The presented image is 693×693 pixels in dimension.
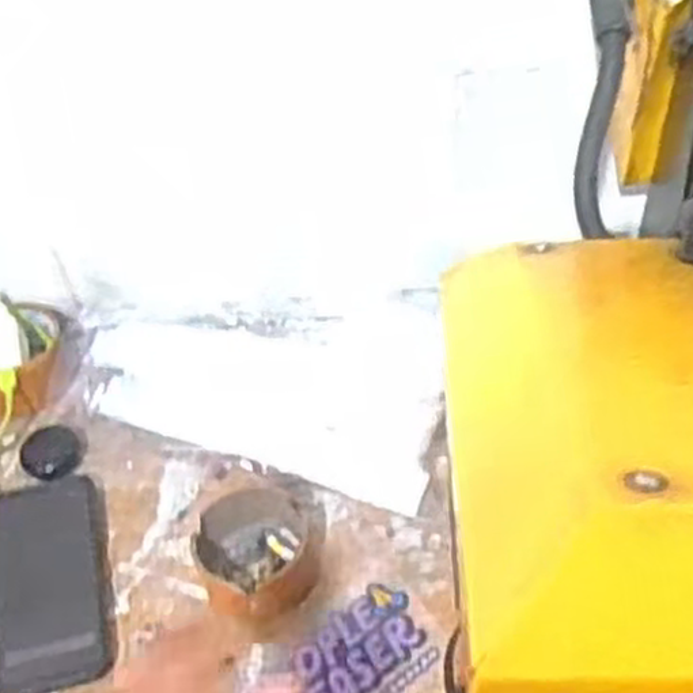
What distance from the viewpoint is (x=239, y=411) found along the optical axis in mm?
854

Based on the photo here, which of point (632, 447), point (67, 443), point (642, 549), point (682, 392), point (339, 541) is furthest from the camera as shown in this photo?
point (67, 443)

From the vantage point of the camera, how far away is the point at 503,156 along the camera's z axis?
92.7 centimetres

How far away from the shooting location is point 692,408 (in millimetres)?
352

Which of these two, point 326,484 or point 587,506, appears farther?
point 326,484

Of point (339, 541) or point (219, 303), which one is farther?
point (219, 303)

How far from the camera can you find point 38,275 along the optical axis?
920 mm

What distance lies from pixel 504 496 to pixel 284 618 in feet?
1.47

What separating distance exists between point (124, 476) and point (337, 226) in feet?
0.96

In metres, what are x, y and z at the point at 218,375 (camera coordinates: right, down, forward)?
(-0.108, 0.025, 0.885)

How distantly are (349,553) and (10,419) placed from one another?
303 mm

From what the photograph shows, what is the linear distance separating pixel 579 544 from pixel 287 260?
26.73 inches

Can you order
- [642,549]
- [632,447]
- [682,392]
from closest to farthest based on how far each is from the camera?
[642,549] → [632,447] → [682,392]

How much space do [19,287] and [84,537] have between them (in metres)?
0.24

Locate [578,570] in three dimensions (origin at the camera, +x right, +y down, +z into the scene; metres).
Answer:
(0.064, 0.062, 0.285)

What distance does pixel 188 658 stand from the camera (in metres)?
0.72

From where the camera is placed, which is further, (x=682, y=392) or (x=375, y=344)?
(x=375, y=344)

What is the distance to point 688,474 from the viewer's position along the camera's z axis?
0.30 meters

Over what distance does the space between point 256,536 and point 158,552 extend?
0.08 metres

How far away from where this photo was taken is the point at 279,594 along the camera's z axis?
73.3 centimetres

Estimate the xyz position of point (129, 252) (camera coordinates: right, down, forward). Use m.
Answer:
(-0.192, -0.084, 0.940)

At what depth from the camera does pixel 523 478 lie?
1.070 feet

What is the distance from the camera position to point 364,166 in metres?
0.97
